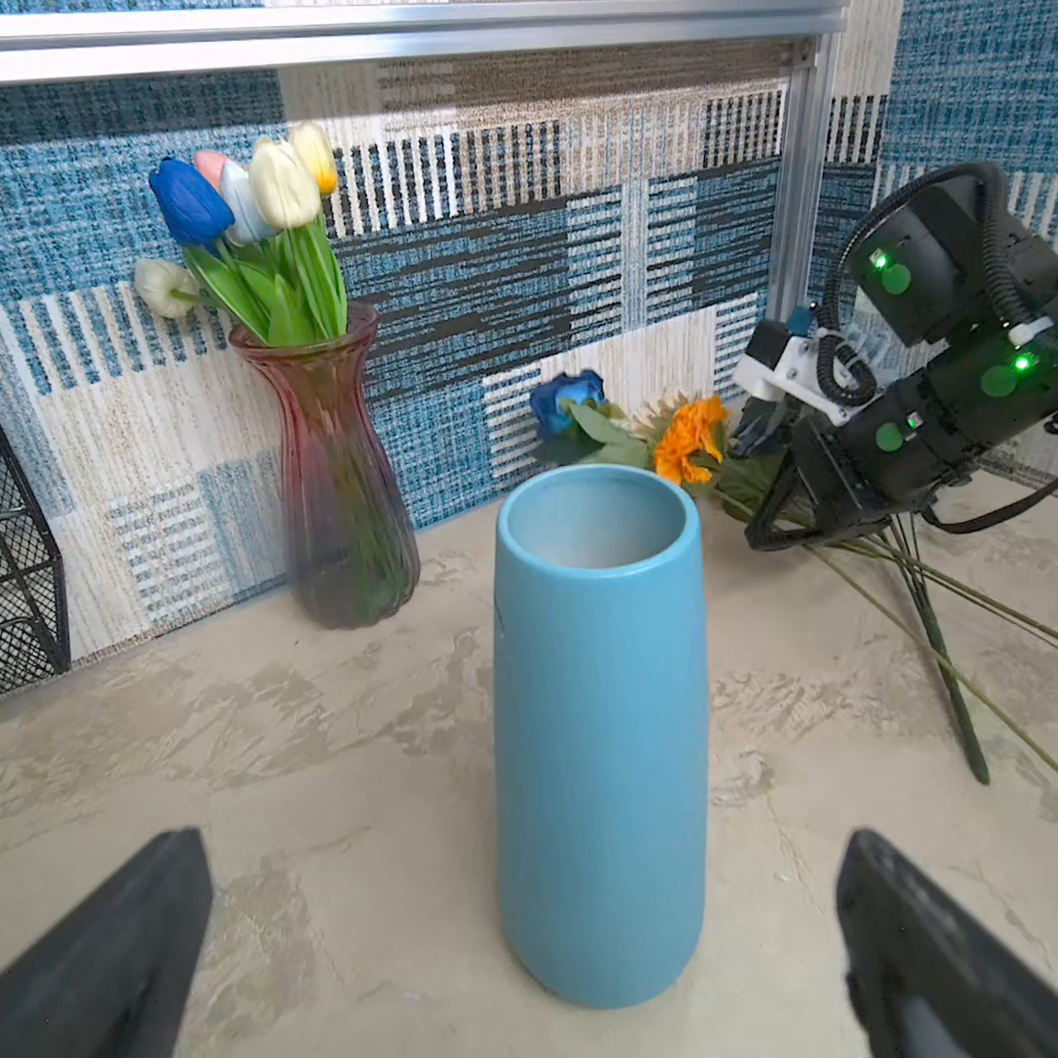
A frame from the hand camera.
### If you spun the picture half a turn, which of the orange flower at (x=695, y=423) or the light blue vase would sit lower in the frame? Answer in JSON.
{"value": "the orange flower"}

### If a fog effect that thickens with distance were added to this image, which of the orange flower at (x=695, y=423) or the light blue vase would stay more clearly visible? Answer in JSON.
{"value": "the light blue vase"}

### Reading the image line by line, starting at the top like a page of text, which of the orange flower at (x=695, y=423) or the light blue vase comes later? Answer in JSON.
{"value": "the light blue vase"}

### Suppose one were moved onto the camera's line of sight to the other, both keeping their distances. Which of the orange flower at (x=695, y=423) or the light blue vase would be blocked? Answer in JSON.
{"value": "the orange flower"}

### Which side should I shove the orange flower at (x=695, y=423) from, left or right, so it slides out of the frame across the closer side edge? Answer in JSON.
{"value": "left"}

